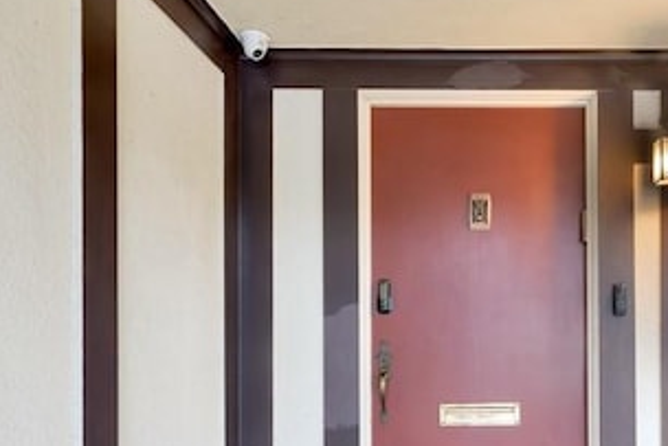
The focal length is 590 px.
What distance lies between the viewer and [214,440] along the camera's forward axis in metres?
2.03

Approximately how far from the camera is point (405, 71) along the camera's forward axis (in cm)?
227

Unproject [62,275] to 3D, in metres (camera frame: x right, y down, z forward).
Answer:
(-0.54, 0.12, 1.40)

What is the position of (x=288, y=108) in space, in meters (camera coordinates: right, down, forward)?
(-0.13, -0.41, 2.35)

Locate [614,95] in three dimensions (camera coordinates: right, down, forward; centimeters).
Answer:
(104, -48, 210)

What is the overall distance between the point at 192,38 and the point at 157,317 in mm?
866

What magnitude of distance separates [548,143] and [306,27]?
952mm

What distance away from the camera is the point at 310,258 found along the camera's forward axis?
226cm

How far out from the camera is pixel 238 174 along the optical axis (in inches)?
91.6

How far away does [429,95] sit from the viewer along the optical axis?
2278 mm

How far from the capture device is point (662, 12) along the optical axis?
5.79ft

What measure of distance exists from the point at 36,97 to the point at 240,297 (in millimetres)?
1070

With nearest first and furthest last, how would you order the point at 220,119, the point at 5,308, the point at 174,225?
the point at 5,308, the point at 174,225, the point at 220,119

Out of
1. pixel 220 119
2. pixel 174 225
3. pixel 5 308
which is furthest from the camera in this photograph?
pixel 220 119

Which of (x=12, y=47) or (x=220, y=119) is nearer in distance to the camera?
(x=12, y=47)

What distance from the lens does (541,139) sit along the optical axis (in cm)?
221

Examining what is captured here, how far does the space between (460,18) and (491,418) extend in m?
1.42

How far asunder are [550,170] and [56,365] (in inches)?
66.8

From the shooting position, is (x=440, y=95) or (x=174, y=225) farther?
(x=440, y=95)

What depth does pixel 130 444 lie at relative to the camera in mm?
1595

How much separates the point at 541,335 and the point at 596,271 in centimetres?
32

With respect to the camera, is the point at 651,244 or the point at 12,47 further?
the point at 651,244

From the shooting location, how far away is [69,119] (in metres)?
1.46
